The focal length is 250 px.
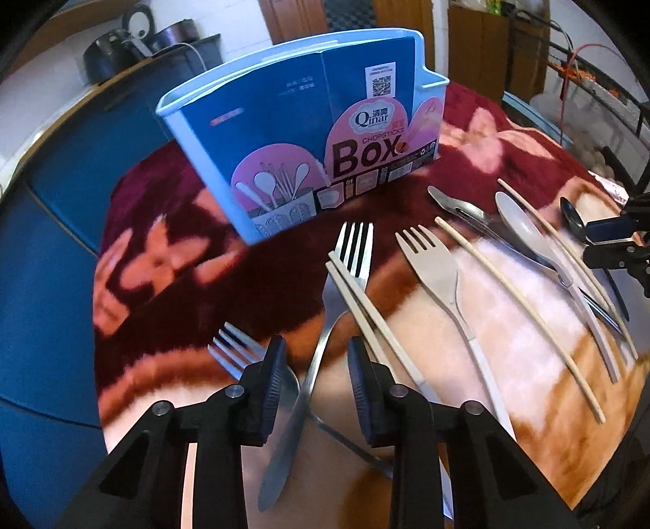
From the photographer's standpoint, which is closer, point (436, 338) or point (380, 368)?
point (380, 368)

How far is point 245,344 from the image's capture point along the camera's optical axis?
0.128 metres

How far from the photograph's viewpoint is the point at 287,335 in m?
0.132

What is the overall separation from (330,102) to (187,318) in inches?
6.08

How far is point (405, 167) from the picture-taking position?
17.2cm

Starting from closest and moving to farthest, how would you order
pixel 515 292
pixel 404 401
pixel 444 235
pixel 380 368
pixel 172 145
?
1. pixel 404 401
2. pixel 380 368
3. pixel 515 292
4. pixel 444 235
5. pixel 172 145

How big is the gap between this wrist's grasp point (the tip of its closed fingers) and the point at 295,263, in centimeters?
5.3

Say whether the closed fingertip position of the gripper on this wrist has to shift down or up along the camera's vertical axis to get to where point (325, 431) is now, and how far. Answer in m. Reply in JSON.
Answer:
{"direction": "down", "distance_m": 0.040}

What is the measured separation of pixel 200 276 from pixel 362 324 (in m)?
0.116

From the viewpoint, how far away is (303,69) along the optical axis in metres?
0.080

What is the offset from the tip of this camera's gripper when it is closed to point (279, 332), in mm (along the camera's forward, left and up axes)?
(3, 22, 5)

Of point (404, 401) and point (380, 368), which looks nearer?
point (404, 401)

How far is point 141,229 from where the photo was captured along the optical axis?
21.6 centimetres

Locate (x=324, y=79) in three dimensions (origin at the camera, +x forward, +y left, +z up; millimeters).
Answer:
(88, -2, 91)

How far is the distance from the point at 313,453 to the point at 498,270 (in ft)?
0.471

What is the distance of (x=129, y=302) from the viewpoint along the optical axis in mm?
188

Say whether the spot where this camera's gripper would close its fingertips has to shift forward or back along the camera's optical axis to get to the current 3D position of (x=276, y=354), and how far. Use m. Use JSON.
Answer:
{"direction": "back", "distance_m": 0.029}

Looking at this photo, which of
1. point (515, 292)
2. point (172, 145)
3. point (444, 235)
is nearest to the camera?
point (515, 292)

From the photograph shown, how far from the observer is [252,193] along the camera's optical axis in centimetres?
13.4

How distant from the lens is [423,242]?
140mm

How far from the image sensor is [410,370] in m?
0.110

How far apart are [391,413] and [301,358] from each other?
0.215 ft

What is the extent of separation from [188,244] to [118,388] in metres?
0.138

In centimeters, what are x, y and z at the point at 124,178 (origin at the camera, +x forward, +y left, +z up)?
(31.3, 34.2, 17.5)

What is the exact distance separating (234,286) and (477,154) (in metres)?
0.234

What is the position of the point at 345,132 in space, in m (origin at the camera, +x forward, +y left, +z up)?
(0.120, -0.014, 0.079)

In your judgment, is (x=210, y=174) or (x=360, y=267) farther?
(x=360, y=267)
